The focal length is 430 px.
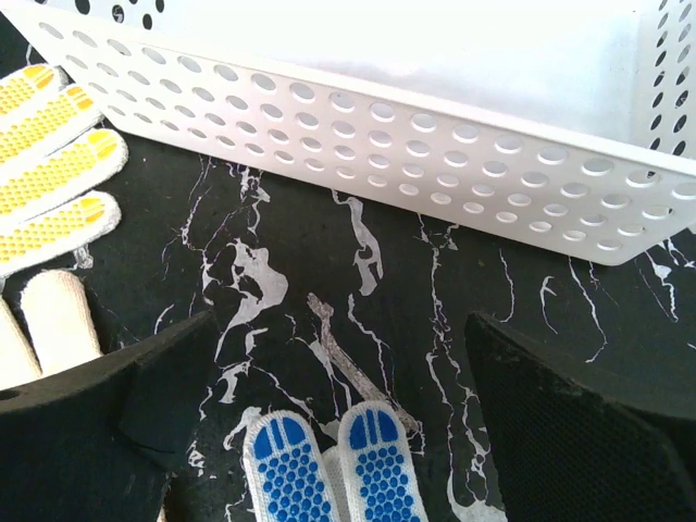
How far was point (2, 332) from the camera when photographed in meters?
0.185

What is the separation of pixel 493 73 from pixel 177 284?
209 millimetres

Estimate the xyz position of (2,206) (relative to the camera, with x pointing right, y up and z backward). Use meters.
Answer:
(-0.171, 0.029, -0.208)

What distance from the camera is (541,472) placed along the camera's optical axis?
0.307 ft

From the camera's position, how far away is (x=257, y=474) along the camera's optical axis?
156 mm

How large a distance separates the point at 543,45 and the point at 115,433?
0.947 feet

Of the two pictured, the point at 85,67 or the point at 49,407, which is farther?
the point at 85,67

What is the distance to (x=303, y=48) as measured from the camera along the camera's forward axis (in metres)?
0.254

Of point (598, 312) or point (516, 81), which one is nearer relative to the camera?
point (598, 312)

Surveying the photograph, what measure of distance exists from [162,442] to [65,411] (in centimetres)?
4.1

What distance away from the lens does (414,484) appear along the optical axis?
162mm

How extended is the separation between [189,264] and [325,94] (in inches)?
4.15

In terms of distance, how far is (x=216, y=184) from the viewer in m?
0.220

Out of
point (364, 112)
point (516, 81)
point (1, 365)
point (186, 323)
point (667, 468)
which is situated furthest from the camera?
point (516, 81)

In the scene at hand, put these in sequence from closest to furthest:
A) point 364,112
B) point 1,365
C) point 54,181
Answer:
point 364,112 → point 1,365 → point 54,181

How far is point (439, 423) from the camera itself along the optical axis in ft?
0.582

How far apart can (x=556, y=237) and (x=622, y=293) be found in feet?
0.148

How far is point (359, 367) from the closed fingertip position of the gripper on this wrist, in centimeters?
4.5

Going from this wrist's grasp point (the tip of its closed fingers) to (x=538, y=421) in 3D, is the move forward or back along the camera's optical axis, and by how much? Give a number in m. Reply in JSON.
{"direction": "back", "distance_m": 0.055}

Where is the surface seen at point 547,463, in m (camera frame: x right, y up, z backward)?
(0.043, -0.043, -0.091)

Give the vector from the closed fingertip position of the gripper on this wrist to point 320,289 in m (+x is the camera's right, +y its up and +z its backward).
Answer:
(-0.011, 0.008, -0.050)

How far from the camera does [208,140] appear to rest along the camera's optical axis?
20.7 centimetres

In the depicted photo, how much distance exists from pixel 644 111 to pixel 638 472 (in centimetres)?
22.2

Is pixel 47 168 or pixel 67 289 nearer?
pixel 67 289

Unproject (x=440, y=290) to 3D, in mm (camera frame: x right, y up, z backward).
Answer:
(43, -12, -199)

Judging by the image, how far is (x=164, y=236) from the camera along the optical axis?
0.209m

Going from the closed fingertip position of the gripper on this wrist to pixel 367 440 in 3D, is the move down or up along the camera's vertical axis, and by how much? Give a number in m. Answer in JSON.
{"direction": "down", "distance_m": 0.048}
